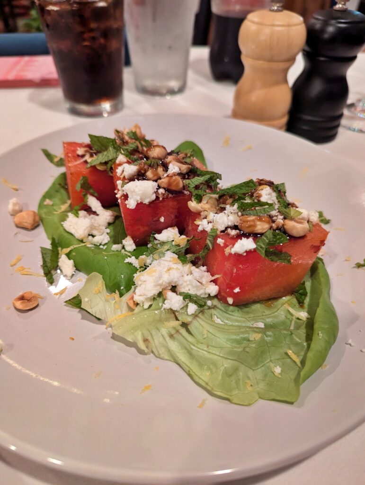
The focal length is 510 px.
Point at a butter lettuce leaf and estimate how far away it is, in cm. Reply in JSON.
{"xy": [231, 338], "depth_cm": 29.8}
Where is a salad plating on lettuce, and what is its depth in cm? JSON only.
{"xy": [193, 263], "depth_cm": 34.0}
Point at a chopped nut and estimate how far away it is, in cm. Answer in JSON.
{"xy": [254, 224], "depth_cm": 30.2}
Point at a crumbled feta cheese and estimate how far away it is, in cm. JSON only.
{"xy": [171, 278], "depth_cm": 31.3}
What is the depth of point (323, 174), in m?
0.398
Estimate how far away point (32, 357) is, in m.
0.279
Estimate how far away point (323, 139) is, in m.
0.481
